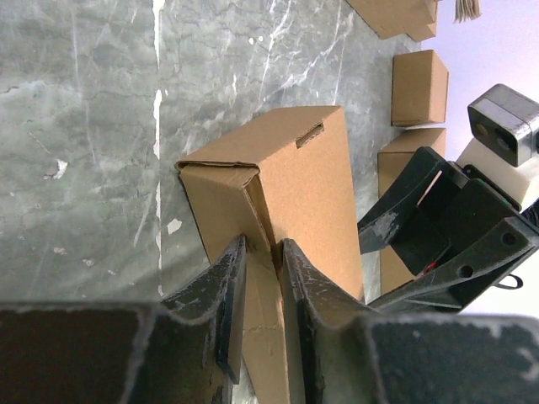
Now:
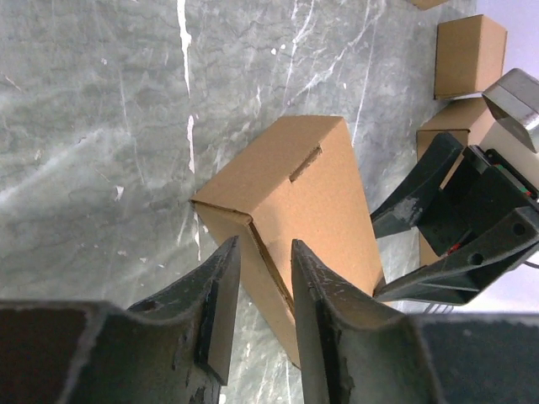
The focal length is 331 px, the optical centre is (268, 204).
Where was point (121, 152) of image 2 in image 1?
[68, 117]
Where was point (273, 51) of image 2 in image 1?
[250, 41]
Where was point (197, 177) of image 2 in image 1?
[162, 164]
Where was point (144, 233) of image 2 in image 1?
[91, 227]
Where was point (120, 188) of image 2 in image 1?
[63, 164]
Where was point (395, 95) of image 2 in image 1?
[360, 114]
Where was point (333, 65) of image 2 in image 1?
[307, 70]
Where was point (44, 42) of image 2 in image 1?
out of view
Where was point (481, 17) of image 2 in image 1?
[431, 52]
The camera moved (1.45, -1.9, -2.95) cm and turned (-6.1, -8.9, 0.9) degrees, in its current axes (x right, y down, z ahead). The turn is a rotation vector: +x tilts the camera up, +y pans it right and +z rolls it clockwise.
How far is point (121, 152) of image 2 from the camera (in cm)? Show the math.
Same point in image 1: (68, 117)
Lens distortion: small
Without the rotation = (68, 117) rotated by (6.1, 8.9, -0.9) degrees = (126, 89)
Parallax in y = 89 − 152 = -63 px
Pixels from centre = 89 − 204 = -115 px
Depth = (focal length × move down − pixels from centre × move ahead) / parallax = (331 × (-1.9) − (-115) × (-2.95)) / (-63) = (-628.9 − 339.25) / (-63) = -968.15 / (-63) = 15.4 cm
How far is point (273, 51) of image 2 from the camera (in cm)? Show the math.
Same point in image 1: (250, 41)
Lens distortion: small
Without the rotation = (250, 41) rotated by (6.1, 8.9, -0.9) degrees = (299, -6)
Parallax in y = -6 − 51 = -57 px
Pixels from centre = -6 − 204 = -210 px
Depth = (focal length × move down − pixels from centre × move ahead) / parallax = (331 × (-1.9) − (-210) × (-2.95)) / (-57) = (-628.9 − 619.5) / (-57) = -1248.4 / (-57) = 21.9 cm
